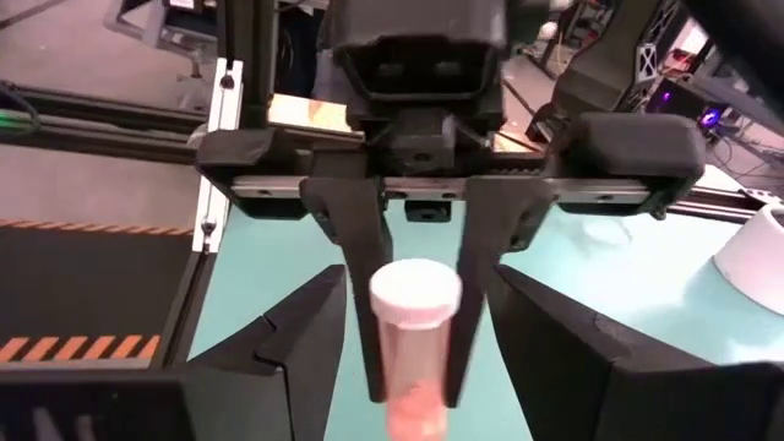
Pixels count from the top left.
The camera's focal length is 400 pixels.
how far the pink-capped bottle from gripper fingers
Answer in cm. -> 0.4cm
